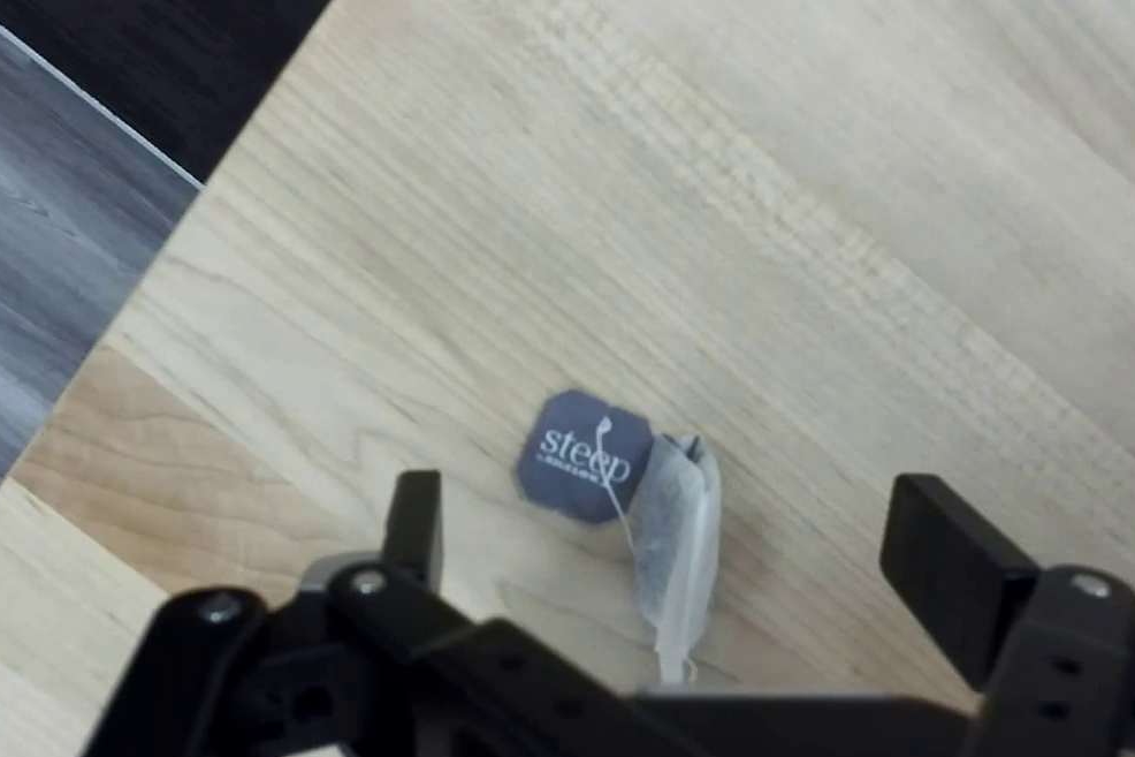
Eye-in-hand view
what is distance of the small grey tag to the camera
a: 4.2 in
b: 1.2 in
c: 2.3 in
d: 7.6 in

d

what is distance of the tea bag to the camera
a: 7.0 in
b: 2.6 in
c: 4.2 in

a

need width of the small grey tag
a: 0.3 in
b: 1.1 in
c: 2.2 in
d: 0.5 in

b

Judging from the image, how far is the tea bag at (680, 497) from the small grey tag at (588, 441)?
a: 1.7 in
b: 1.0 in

b

